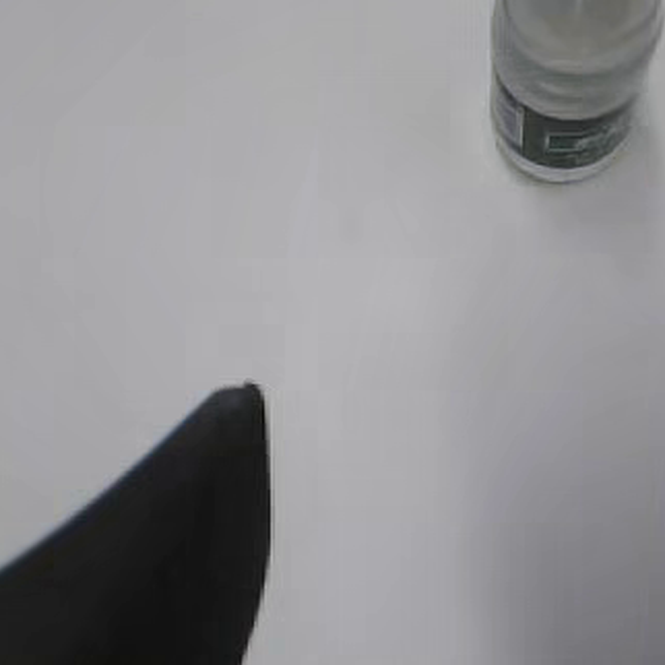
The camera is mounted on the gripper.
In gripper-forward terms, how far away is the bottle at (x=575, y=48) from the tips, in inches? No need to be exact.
Looks like 9 inches.
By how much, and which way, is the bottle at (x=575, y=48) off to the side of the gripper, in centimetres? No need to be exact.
It's 4 centimetres right.
